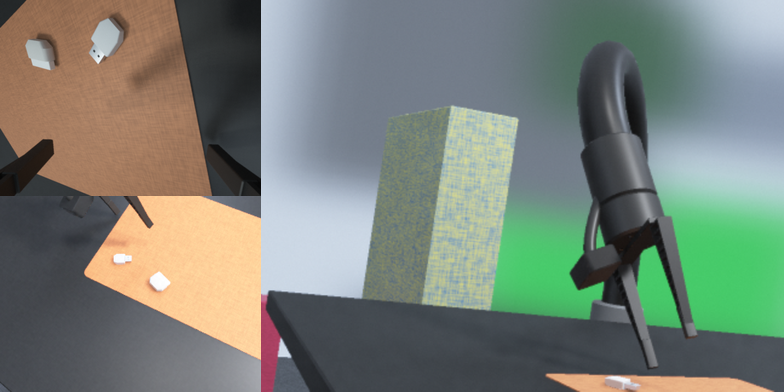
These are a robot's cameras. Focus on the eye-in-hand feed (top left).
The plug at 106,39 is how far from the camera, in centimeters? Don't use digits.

eleven centimetres

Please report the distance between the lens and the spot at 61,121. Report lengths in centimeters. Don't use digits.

twenty centimetres

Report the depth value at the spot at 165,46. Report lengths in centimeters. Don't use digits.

ten centimetres

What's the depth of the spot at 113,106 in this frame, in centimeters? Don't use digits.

fourteen centimetres

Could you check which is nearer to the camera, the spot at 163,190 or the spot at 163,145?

the spot at 163,145

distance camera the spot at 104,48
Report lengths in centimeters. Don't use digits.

eleven centimetres

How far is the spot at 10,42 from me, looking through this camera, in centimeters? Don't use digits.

eighteen centimetres

